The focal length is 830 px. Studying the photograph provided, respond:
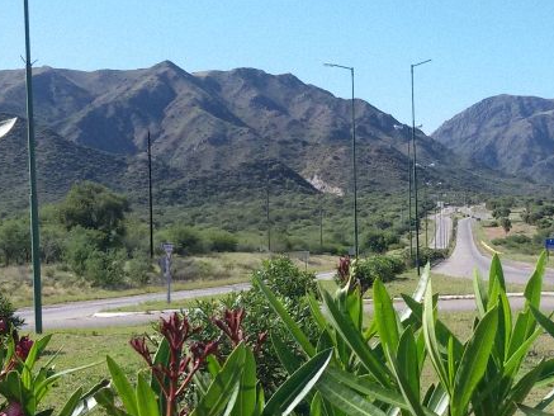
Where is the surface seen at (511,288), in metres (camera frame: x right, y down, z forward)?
(6.15, 2.13, 21.15)

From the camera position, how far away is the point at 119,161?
80143 millimetres

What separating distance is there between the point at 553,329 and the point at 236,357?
0.36 meters

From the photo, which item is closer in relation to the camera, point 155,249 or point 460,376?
point 460,376

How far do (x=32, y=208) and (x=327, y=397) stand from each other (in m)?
15.0

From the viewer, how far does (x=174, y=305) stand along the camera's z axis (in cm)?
2273

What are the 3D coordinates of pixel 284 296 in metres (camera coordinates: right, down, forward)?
(0.11, 1.09, 10.32)

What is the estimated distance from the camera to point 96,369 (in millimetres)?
11592

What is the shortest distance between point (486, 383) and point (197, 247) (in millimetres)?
53844

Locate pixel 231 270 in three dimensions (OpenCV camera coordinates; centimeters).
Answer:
(-224, 325, 4343)

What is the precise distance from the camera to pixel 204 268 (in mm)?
43016

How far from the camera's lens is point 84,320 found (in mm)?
21082

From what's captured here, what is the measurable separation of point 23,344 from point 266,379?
26.1ft

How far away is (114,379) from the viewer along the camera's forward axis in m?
1.10

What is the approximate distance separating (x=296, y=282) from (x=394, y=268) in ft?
58.9

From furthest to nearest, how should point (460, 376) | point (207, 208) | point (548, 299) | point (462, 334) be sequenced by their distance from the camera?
point (207, 208) → point (548, 299) → point (462, 334) → point (460, 376)

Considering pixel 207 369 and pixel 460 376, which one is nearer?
pixel 460 376

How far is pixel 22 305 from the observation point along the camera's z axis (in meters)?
29.1

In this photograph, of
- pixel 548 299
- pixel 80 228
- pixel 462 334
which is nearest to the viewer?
pixel 462 334

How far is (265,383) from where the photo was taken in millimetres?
9456

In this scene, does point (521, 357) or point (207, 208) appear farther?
point (207, 208)

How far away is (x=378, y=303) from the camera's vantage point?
3.31ft

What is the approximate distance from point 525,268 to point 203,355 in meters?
35.3
